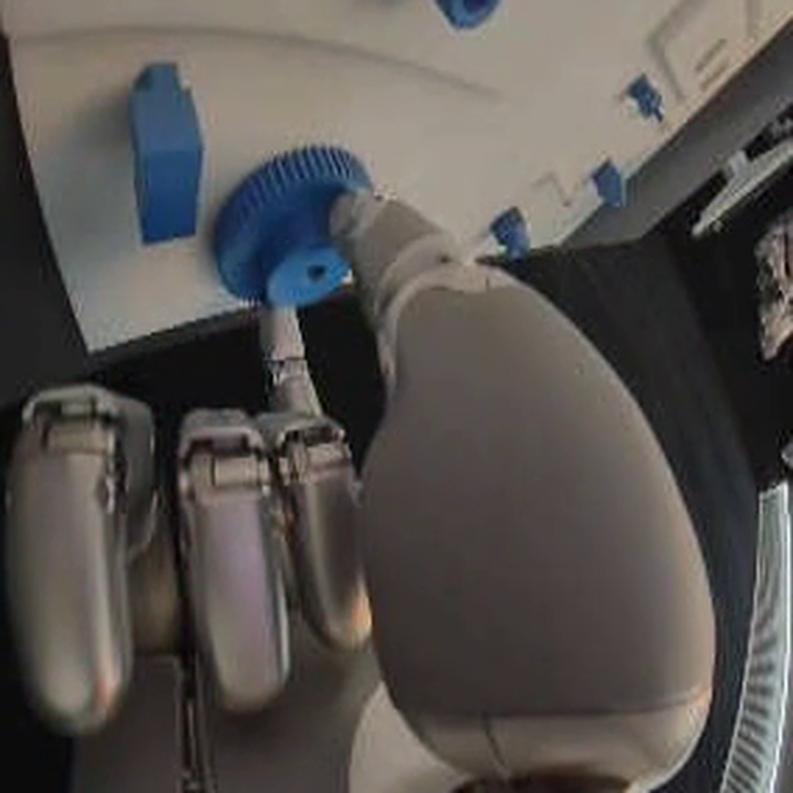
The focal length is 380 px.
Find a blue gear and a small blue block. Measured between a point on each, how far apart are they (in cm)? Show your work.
Blue gear: pixel (272, 235), depth ~ 11.4 cm
Small blue block: pixel (166, 135), depth ~ 5.6 cm
Difference across the image ~ 0.3 cm
Depth difference = 11.4 - 5.6 = 5.8 cm
Distance = sqrt(difference across the image**2 + depth difference**2) = sqrt(0.3**2 + 5.8**2) = 5.8 cm
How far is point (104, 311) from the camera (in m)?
0.112
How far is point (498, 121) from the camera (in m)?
0.140
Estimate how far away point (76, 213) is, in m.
0.076
